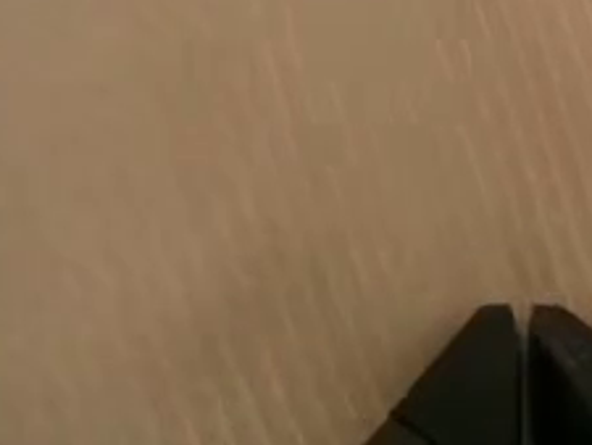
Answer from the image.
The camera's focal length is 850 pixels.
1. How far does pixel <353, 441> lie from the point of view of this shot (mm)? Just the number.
106
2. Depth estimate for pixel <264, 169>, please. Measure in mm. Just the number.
117
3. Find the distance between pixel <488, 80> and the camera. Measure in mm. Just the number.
119
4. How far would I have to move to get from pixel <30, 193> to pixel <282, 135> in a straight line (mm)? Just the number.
33
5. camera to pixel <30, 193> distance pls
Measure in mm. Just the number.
117
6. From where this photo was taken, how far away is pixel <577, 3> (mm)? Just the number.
121
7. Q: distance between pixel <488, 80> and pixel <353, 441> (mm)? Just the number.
53
